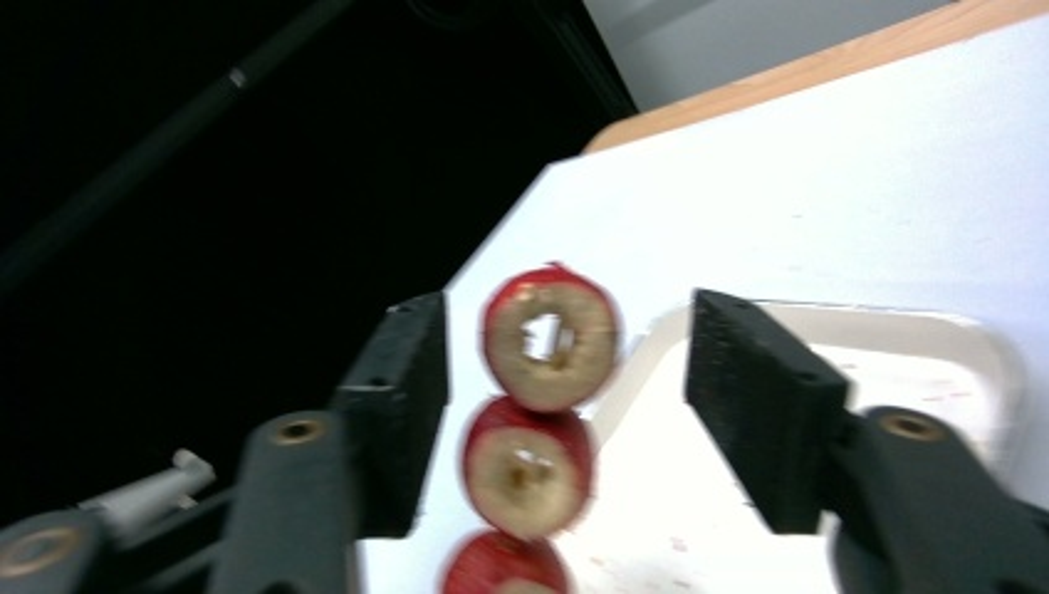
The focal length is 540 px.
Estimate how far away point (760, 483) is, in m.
0.079
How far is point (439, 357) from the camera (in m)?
0.099
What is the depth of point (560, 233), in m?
0.482
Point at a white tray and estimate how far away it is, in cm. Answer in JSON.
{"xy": [669, 535], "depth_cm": 20.3}
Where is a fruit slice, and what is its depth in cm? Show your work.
Location: (525, 451)
Endpoints: (464, 456), (590, 485)
Apparent size = sqrt((590 - 464)^2 + (485 - 456)^2) = 129 px
Physical size ≈ 2.7 cm
Depth = focal length * physical size / apparent size = 540 * 2.7 / 129 = 11.3 cm
